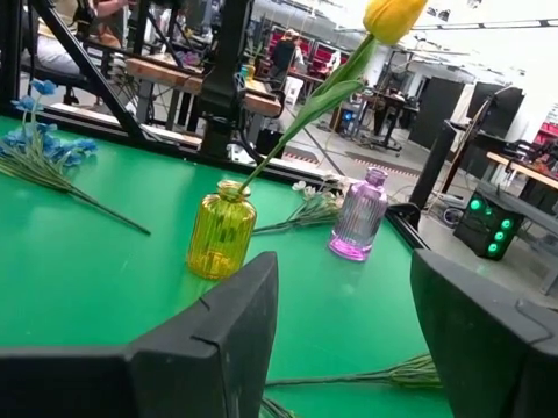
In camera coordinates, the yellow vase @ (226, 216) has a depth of 36.9 centimeters.
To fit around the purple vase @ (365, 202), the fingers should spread 5.7 centimeters.
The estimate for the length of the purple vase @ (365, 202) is 13.4 centimeters.
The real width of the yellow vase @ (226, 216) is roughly 5.6 centimeters.
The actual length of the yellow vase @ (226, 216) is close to 10.1 centimeters.
